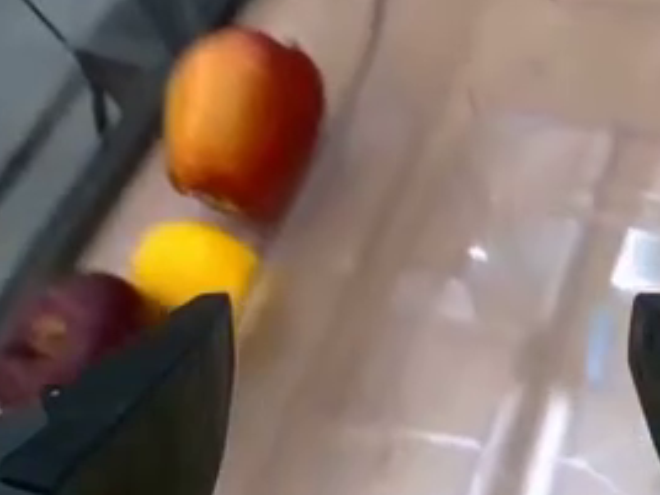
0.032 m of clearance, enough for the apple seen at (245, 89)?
No.
